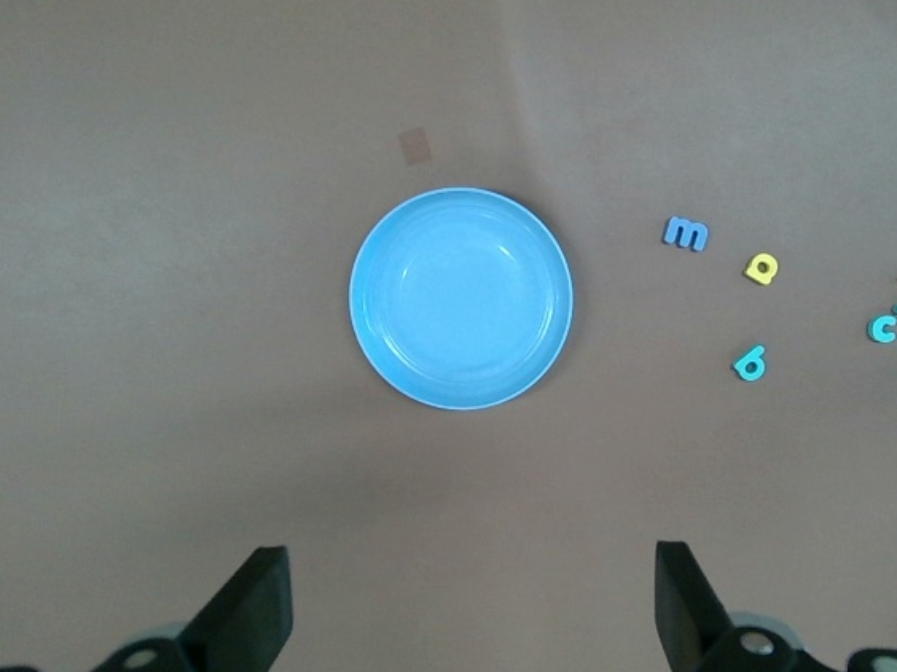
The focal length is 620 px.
- In the wrist cam, what up/down offset separates the end effector's pointing axis from the blue plate at <459, 298>?
- 4.8 centimetres up
- Is the blue plate at <459, 298> left or right of the gripper, and by how much?
- 4.1 centimetres left
- Find the distance between the blue plate at <459, 298> and the camera.
- 56.8 centimetres
